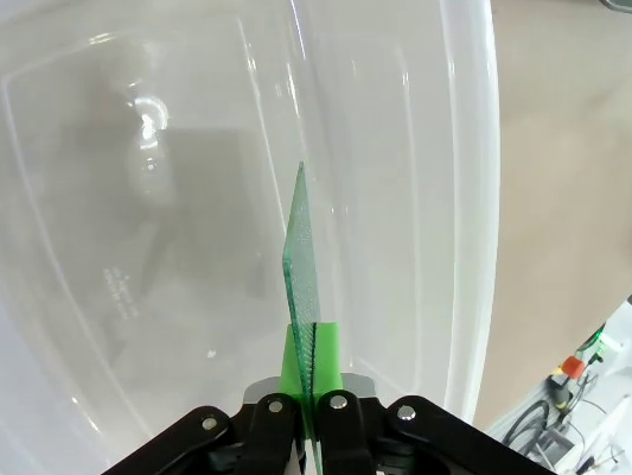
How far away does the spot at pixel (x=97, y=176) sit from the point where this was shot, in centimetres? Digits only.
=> 17.4
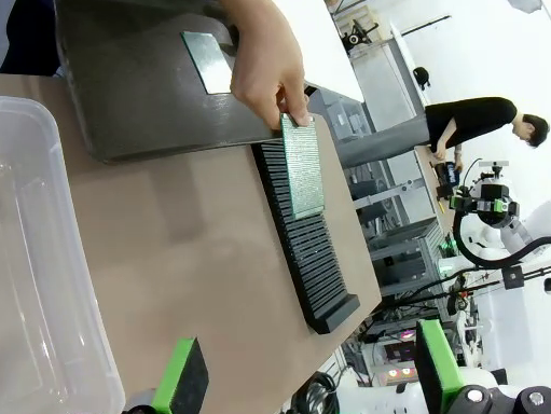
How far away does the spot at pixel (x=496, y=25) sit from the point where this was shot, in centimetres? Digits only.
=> 345.7
